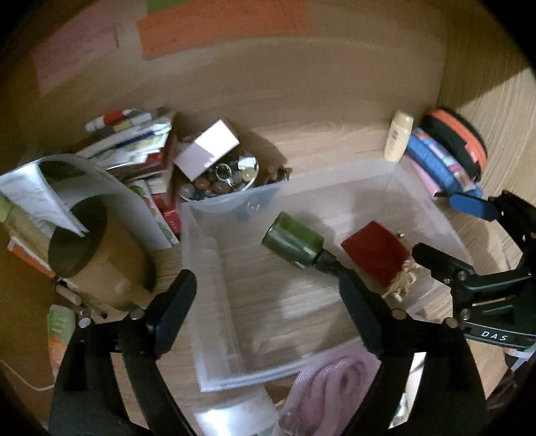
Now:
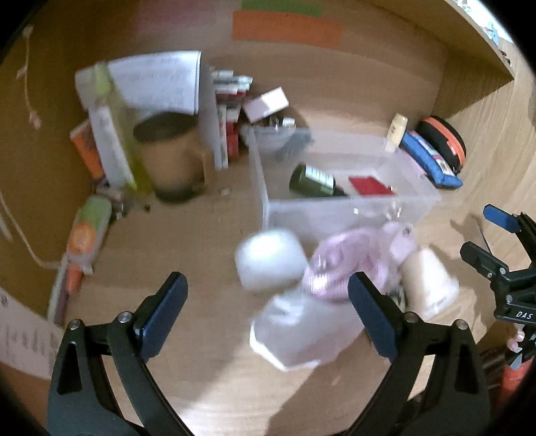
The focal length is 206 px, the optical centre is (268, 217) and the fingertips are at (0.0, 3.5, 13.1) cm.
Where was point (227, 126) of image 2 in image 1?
[157, 202]
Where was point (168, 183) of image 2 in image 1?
[108, 300]
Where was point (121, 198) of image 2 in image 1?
[78, 302]
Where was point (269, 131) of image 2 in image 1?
[213, 203]
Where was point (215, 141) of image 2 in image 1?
[148, 222]
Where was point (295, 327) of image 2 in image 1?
out of view
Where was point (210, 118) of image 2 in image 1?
[128, 201]
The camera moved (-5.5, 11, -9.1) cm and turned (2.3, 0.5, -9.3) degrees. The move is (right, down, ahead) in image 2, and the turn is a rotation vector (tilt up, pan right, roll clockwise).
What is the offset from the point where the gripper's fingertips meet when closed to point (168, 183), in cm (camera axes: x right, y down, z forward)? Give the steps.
Same point in image 1: (108, 300)
Lens distortion: too large to triangulate
Depth by eye ~ 24.2 cm
Right of the camera ~ -12.9 cm
Down from the camera ~ -4.3 cm
Offset = (right, down, depth) - fingertips = (-12.9, -4.3, 24.2) - (0.0, 3.5, 13.1) = (-12.9, -7.8, 11.1) cm
Is that point where the fingertips would close? no
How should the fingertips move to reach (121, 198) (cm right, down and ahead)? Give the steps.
Same point in image 1: (78, 302)
Lens distortion: too large to triangulate
Depth by eye ~ 25.7 cm
Right of the camera ~ -22.5 cm
Down from the camera ~ -2.9 cm
Offset = (right, down, depth) - fingertips = (-22.5, -2.9, 25.7) - (0.0, 3.5, 13.1) = (-22.5, -6.4, 12.6) cm
Is that point where the fingertips would close? no
